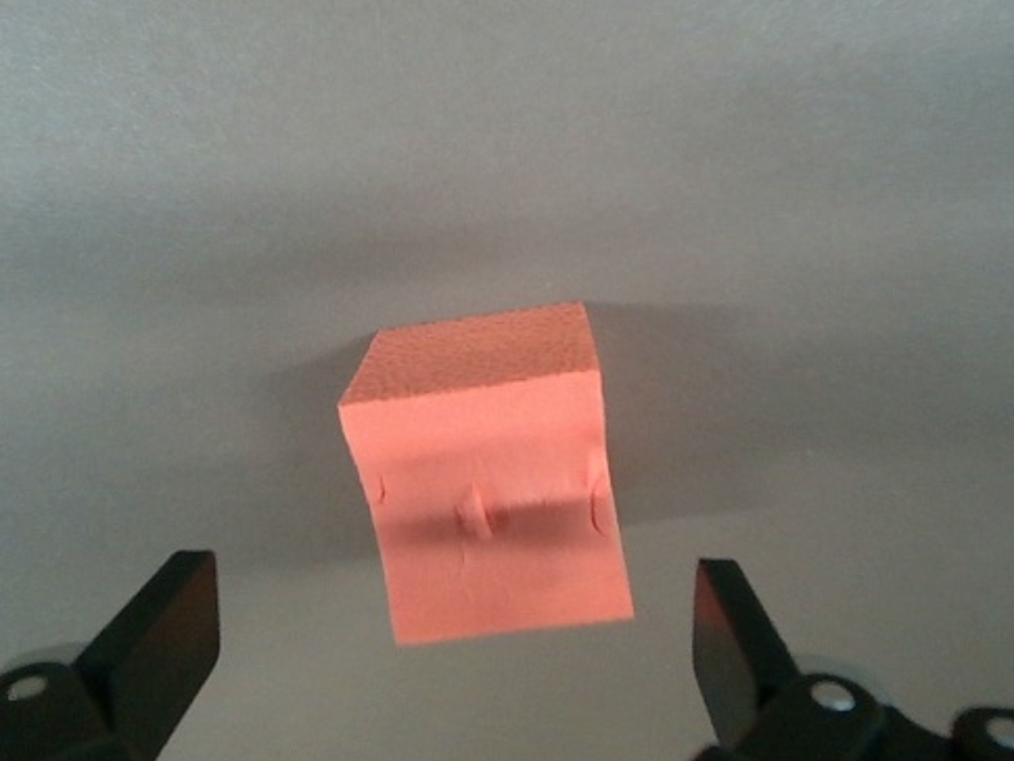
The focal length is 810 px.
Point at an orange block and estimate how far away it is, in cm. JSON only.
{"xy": [492, 477], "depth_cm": 17.4}
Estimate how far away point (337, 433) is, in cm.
24.1
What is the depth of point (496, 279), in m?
0.228
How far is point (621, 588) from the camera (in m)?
0.180
